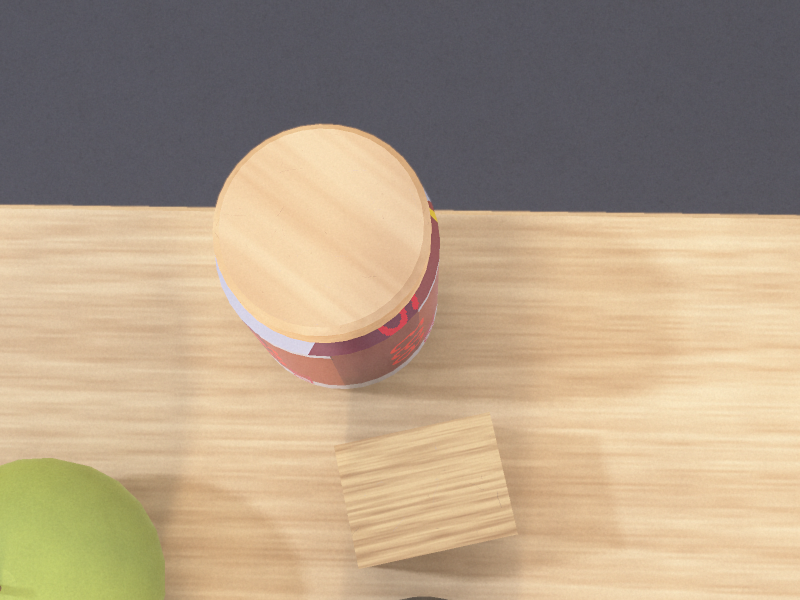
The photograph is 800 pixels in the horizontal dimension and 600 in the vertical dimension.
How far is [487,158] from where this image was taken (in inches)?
41.41

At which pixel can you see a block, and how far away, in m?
[425,490], 0.352 m

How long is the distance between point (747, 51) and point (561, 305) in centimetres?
74.6

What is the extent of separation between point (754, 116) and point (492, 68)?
240 millimetres

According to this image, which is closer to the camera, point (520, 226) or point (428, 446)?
point (428, 446)

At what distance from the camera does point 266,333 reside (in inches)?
12.87

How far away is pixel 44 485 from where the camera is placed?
340mm

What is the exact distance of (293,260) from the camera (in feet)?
1.02

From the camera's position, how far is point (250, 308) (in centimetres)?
31.1

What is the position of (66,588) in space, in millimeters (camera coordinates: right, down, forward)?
(-93, 80, 325)

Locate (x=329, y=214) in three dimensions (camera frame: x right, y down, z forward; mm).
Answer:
(-19, -23, 314)

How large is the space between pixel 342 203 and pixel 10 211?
161 millimetres

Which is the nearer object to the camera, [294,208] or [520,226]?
[294,208]

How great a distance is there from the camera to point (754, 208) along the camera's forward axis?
1.04m

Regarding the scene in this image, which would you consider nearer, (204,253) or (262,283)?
(262,283)

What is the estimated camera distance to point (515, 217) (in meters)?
0.41

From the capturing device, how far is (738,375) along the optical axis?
0.40 meters

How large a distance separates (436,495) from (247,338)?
9.6 centimetres
